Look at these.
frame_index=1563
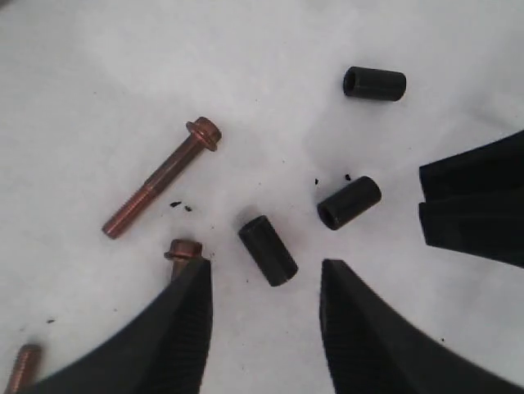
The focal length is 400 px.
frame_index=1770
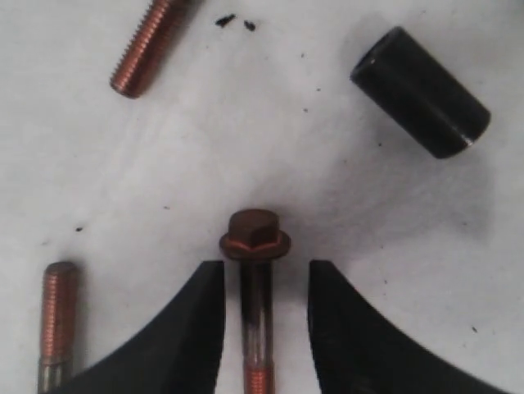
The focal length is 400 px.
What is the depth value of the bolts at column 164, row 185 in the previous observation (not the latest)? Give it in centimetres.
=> 20.0
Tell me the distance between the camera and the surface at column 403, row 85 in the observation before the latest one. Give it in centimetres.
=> 24.7
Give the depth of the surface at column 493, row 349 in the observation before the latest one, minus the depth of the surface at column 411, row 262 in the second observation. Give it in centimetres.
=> 13.9
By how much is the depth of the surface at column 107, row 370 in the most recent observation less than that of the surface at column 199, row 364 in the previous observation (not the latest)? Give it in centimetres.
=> 3.5
